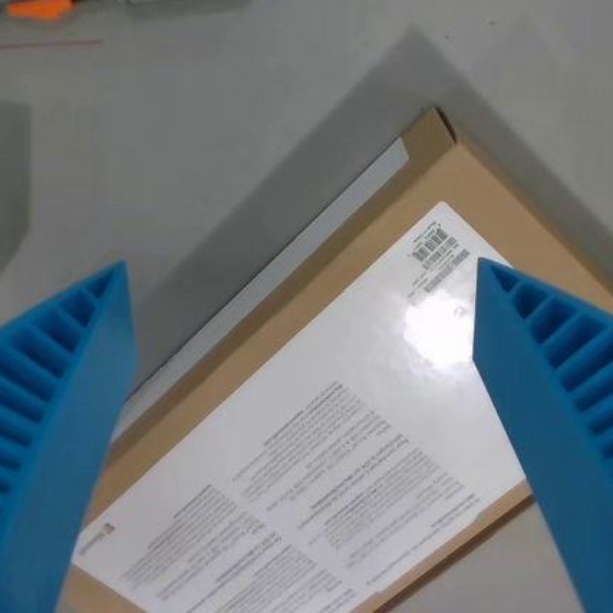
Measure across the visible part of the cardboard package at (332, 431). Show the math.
True span: about 15.3 cm
Opposite edges: (228, 334), (456, 548)
Span in pixels = sqrt((456 - 228)^2 + (548 - 334)^2) = 313 px
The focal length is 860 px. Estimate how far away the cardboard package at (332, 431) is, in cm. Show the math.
Depth = focal length * true span / span in pixels = 860 * 15.3 / 313 = 42.0 cm
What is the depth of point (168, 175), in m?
0.400
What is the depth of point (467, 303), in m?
0.361
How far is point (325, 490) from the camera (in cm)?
40.1
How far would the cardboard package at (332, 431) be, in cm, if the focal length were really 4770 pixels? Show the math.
Depth = focal length * true span / span in pixels = 4770 * 15.3 / 313 = 233.2 cm
